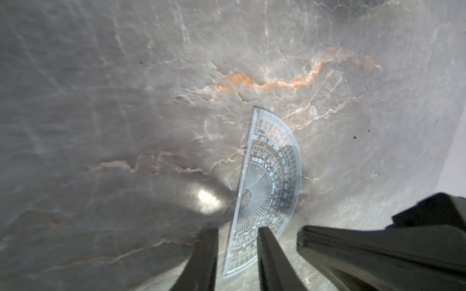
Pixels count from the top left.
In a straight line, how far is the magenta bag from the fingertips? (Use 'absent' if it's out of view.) absent
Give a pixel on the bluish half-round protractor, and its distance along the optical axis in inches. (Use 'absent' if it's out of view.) column 272, row 171, 4.4 in
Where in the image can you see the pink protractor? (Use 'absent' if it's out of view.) absent
